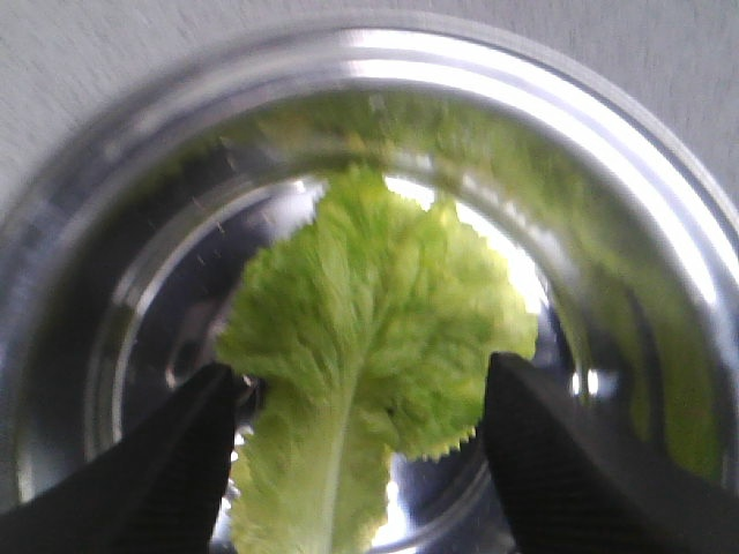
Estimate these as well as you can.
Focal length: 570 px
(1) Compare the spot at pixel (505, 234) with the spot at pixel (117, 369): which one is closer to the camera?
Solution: The spot at pixel (117, 369).
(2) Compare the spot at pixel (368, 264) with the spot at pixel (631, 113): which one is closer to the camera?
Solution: The spot at pixel (631, 113).
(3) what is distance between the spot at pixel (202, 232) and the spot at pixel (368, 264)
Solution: 68 mm.
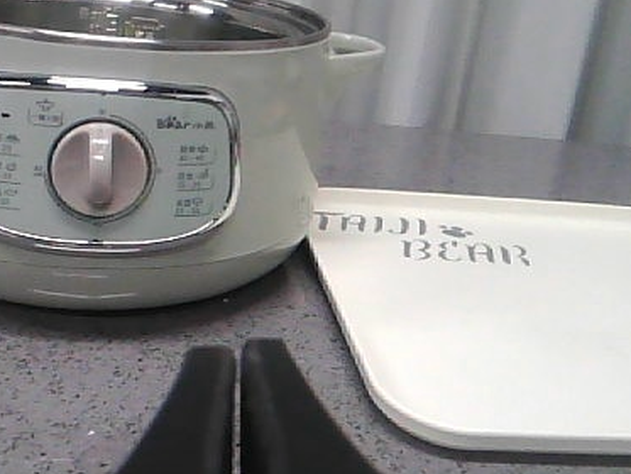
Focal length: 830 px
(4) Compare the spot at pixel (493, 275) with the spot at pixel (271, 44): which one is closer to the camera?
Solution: The spot at pixel (271, 44).
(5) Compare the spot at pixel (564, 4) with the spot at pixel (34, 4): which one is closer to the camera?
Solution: The spot at pixel (34, 4).
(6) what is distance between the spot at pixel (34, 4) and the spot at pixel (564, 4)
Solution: 505 mm.
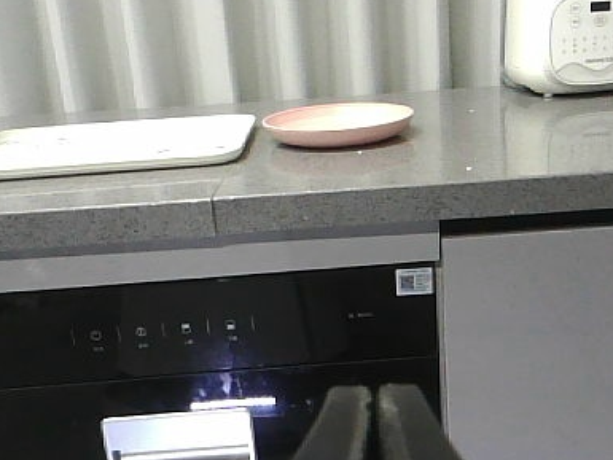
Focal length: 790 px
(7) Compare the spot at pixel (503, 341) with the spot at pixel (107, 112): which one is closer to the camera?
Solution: The spot at pixel (503, 341).
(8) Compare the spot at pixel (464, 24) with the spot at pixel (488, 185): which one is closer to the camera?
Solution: The spot at pixel (488, 185).
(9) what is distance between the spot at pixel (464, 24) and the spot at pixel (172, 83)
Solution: 521 mm.
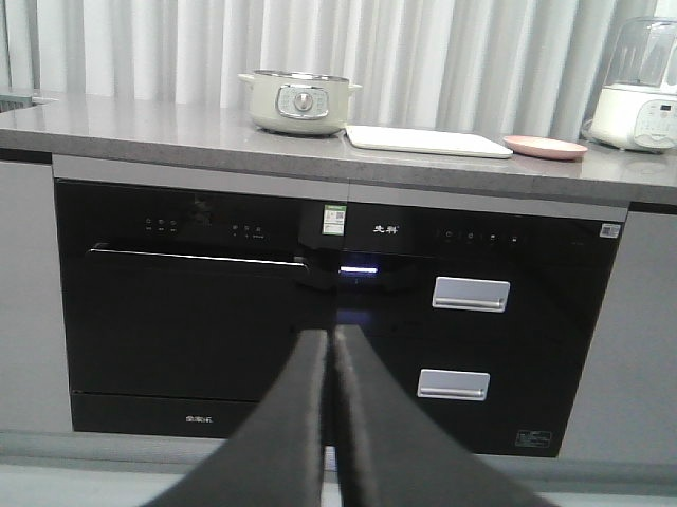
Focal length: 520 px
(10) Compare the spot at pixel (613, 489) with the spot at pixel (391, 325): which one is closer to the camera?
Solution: The spot at pixel (391, 325).
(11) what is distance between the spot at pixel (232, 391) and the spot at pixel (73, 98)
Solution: 928 mm.
